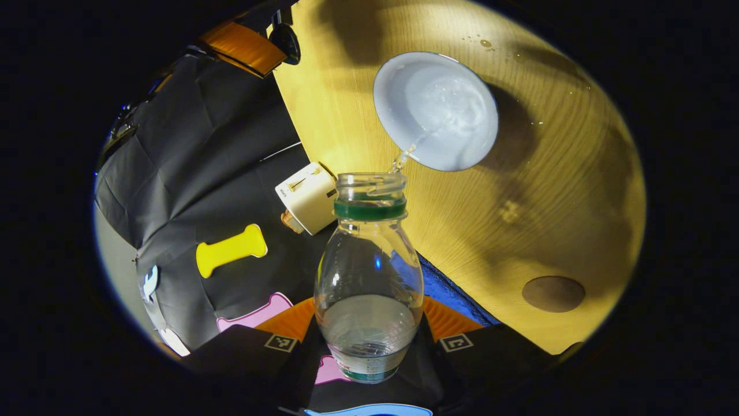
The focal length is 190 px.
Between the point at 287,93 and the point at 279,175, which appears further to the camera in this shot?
the point at 279,175

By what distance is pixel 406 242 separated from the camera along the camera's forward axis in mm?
95

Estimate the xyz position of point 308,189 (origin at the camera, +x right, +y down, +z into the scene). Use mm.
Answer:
(-164, -67, 475)

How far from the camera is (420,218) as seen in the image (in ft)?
0.965

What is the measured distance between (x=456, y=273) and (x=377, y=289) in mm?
292

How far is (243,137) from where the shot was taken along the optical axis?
60.3 cm

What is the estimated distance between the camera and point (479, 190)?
0.159m

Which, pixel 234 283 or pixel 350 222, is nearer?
pixel 350 222

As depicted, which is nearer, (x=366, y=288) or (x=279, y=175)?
(x=366, y=288)

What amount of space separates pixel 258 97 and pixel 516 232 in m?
0.988

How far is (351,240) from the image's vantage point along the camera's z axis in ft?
0.288

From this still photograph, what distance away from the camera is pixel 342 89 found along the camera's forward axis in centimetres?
19.3

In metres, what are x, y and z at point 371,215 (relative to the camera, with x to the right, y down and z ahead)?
(0.001, 0.002, 0.084)

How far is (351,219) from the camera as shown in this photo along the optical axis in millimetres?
86

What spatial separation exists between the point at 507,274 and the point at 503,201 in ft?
0.440

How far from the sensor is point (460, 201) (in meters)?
0.194

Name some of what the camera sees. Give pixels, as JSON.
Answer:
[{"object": "table", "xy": [554, 190]}, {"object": "coaster", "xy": [553, 293]}, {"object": "water bottle", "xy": [369, 278]}, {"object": "blue cloth", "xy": [447, 292]}, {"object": "open teacup", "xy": [436, 110]}]

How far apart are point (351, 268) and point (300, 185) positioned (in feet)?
1.476
